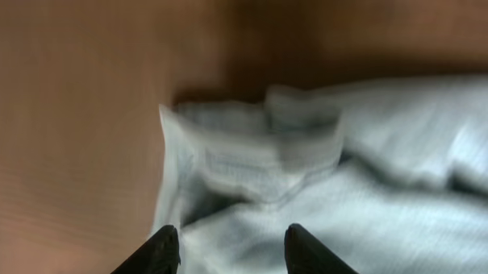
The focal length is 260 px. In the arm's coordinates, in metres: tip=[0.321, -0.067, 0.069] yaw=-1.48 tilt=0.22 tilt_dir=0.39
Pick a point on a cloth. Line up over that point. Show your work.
Cloth: pixel (257, 177)
Spot straight below the gripper: (238, 168)
Offset right in the image ≈ 0.012 m
Offset up in the image ≈ -0.006 m
Image right, in the arm's axes = (cos(yaw), sin(yaw)) = (cos(-1.48), sin(-1.48)) = (0.091, -0.996)
Image up, in the arm's axes = (-sin(yaw), cos(yaw)) = (0.996, 0.091)
Move = offset right · image right + offset up · image up = 0.012 · (0.091, -0.996) + (-0.006) · (0.996, 0.091) = (-0.005, -0.012) m
New position = tip + move = (0.321, -0.067) + (-0.005, -0.012) = (0.316, -0.079) m
Distance to move = √((-0.005)² + (-0.012)²) = 0.013 m
Already lined up (within 0.02 m)? 0.013 < 0.02, so yes
